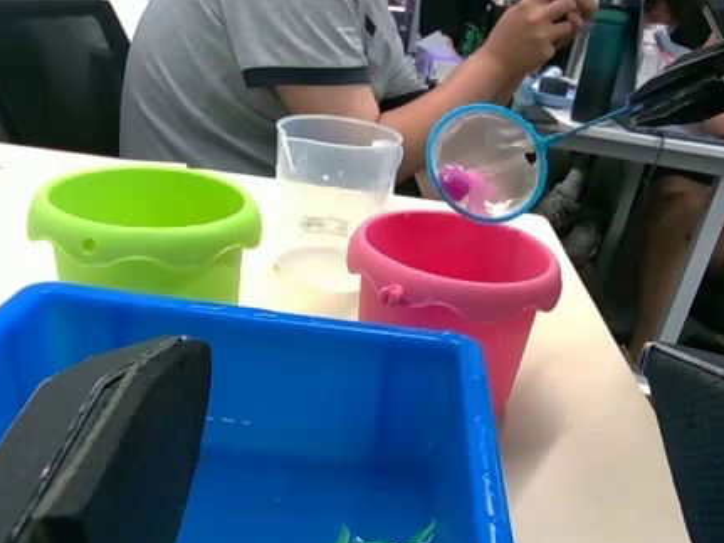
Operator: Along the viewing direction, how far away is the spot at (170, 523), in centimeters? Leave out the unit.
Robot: 8
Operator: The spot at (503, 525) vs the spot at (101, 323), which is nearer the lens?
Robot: spot at (503, 525)
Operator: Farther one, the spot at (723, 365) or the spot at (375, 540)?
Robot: spot at (375, 540)
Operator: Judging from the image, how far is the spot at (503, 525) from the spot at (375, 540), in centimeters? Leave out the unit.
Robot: 9
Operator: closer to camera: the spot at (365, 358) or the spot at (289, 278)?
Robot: spot at (365, 358)
